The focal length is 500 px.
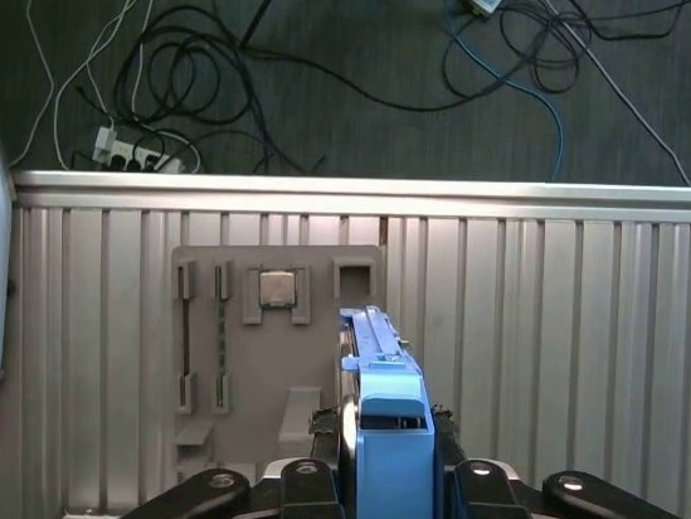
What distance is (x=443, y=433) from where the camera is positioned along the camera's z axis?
0.448 ft

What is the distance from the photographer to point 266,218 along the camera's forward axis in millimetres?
499

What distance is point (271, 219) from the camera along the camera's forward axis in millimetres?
496

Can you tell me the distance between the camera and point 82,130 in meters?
1.32

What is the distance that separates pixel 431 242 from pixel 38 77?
131.6 cm

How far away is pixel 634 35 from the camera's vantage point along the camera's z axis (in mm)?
1310

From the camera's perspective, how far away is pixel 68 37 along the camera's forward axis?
1.31 meters

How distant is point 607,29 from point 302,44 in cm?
81.4

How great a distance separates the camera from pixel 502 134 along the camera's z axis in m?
1.32

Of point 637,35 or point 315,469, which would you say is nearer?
point 315,469

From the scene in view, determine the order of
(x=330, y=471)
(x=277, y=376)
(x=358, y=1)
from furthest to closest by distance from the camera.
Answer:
(x=358, y=1) > (x=277, y=376) > (x=330, y=471)

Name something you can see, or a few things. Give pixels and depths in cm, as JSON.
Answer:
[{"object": "grey fixture", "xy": [305, 363], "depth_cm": 49.4}, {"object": "ribbed table", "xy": [572, 344], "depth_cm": 50.6}, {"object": "green strip", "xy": [220, 334], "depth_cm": 48.1}, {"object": "disk", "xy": [349, 428], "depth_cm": 13.8}, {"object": "chip", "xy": [273, 287], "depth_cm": 47.9}]

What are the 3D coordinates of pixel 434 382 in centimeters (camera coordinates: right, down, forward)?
(9.0, 12.4, 50.6)

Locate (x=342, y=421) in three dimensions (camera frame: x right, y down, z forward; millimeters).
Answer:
(-1, 46, 142)

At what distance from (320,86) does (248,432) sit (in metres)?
1.03

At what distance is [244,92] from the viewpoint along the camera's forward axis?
1310mm

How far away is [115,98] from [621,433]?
1.35 metres

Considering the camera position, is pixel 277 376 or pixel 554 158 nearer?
pixel 277 376
